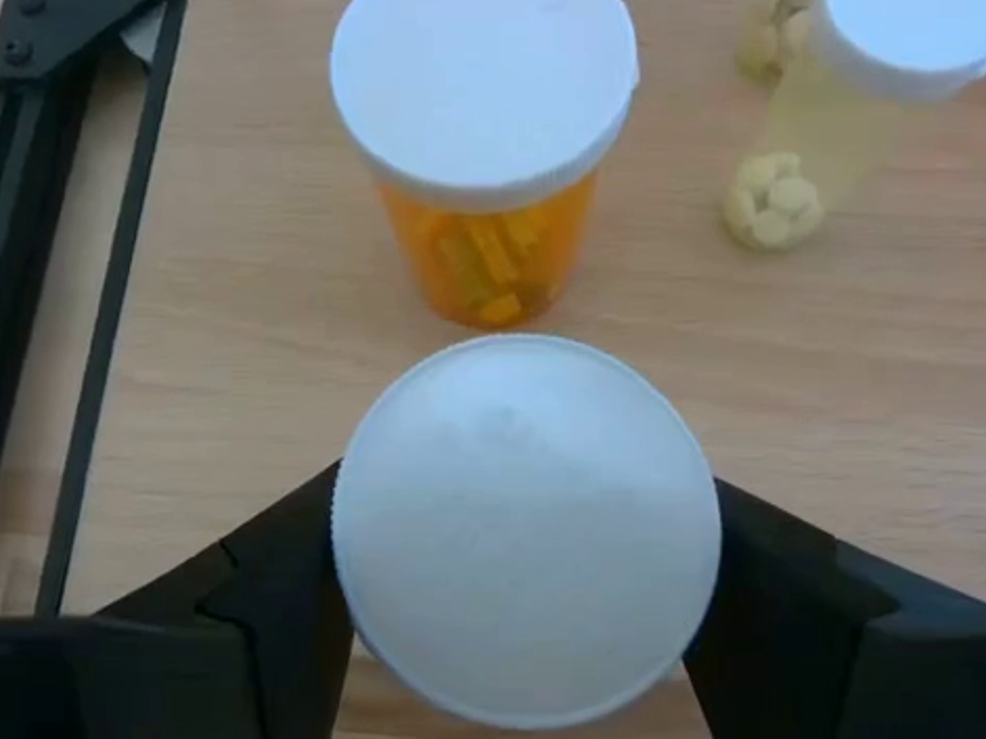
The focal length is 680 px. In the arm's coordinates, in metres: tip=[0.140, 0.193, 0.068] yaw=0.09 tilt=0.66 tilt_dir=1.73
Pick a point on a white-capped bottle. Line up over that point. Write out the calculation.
White-capped bottle: at (526, 530)
Spot straight below the gripper: (503, 486)
Error right in the image ≈ 0.001 m
Error up in the image ≈ -0.009 m
Image right, in the arm's axes = (cos(yaw), sin(yaw)) = (cos(0.09), sin(0.09)) = (0.996, 0.090)
Image up, in the arm's axes = (-sin(yaw), cos(yaw)) = (-0.090, 0.996)
Move = error right × image right + error up × image up = 0.001 × (0.996, 0.090) + (-0.009) × (-0.090, 0.996) = (0.002, -0.009) m
Goal = tip + move = (0.140, 0.193) + (0.002, -0.009) = (0.142, 0.184) m
Length of the move = √(0.002² + (-0.009)²) = 0.009 m
Already lined up (within 0.02 m)? 0.009 < 0.02, so yes
